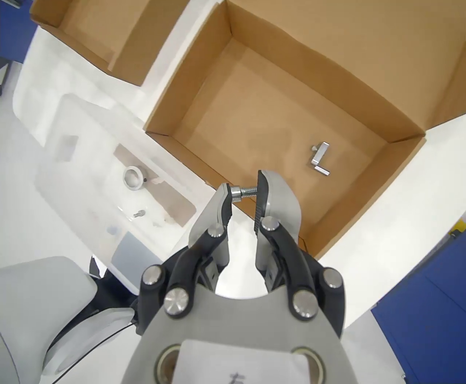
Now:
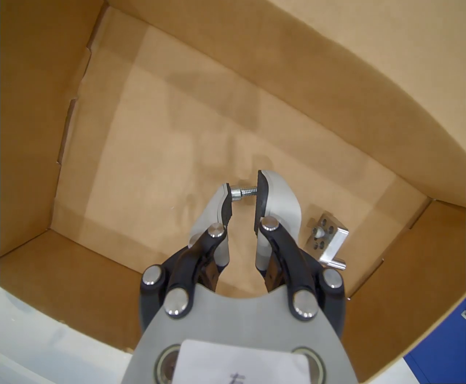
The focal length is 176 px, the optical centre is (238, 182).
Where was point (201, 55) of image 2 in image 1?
[267, 61]
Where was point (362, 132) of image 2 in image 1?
[337, 94]
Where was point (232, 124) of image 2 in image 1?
[276, 91]
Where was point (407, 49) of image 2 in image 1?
[341, 52]
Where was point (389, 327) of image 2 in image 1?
[353, 207]
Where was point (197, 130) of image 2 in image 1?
[259, 93]
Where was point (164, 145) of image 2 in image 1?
[242, 99]
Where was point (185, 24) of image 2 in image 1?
[264, 47]
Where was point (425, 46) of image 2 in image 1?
[350, 50]
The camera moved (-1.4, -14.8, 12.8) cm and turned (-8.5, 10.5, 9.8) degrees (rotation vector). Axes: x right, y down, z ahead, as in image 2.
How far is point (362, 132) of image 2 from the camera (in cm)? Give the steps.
Match in image 1: (337, 94)
Lens distortion: small
With the camera's turn undone = (337, 94) rotated by (8.5, -10.5, -9.8) degrees = (287, 53)
Disparity in y = 53 − 132 = -79 px
Pixels from centre = 53 − 182 = -129 px
Depth = (focal length × move down − pixels from centre × move ahead) ÷ disparity = (176 × (-14.8) − (-129) × 12.8) ÷ (-79) = (-2604.8 − (-1651.2)) ÷ (-79) = -953.6 ÷ (-79) = 12.1 cm
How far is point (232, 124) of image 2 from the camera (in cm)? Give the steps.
Match in image 1: (276, 91)
Lens distortion: small
With the camera's turn undone = (276, 91) rotated by (8.5, -10.5, -9.8) degrees = (226, 54)
Disparity in y = 54 − 124 = -70 px
Pixels from centre = 54 − 182 = -128 px
Depth = (focal length × move down − pixels from centre × move ahead) ÷ disparity = (176 × (-14.8) − (-128) × 12.8) ÷ (-70) = (-2604.8 − (-1638.4)) ÷ (-70) = -966.4 ÷ (-70) = 13.8 cm
